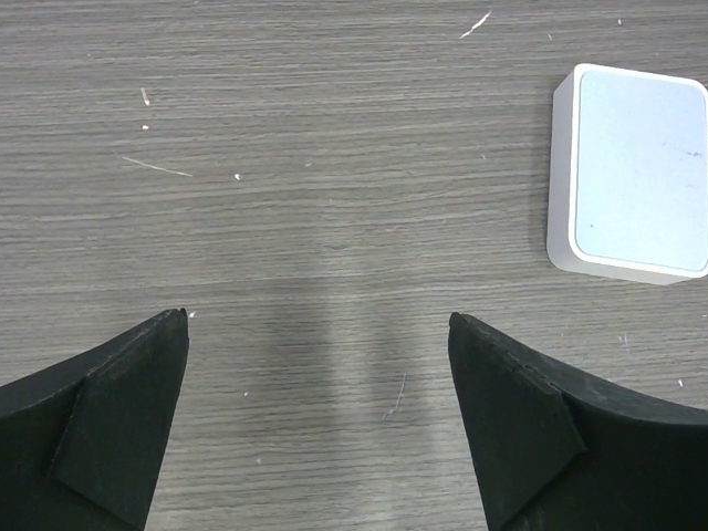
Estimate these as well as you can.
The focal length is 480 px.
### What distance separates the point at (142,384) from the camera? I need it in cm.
11.0cm.

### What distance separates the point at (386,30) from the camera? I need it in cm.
26.6cm.

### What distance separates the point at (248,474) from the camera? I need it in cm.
21.1cm.

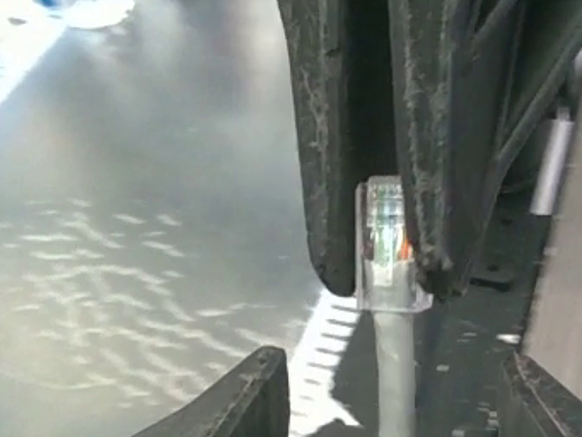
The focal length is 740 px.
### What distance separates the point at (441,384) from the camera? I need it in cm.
42.3cm.

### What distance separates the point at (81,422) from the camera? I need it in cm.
45.2cm.

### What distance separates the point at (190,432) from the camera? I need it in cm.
9.9cm.

